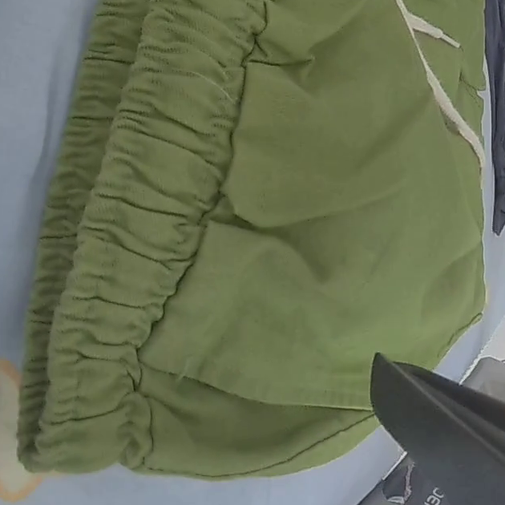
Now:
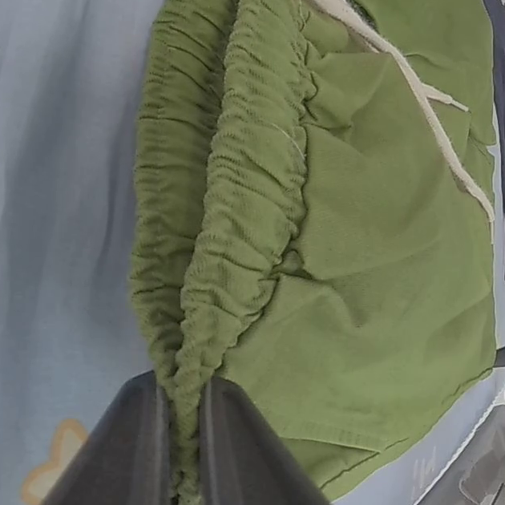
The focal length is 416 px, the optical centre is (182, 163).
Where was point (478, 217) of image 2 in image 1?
[468, 162]
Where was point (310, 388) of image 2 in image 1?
[283, 330]
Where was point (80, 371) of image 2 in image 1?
[8, 306]
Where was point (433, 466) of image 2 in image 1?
hidden
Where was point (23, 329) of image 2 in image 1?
out of view
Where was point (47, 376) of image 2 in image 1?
out of view
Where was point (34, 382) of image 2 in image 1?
out of view
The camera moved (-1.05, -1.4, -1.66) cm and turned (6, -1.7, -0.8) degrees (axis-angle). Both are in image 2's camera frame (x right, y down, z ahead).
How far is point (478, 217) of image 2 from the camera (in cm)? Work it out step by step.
In image 1: (468, 162)
Lens distortion: too large to triangulate
Estimated depth ≈ 23.5 cm
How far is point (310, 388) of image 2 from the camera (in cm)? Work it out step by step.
In image 1: (283, 330)
Lens distortion: too large to triangulate
Estimated depth ≈ 12.7 cm
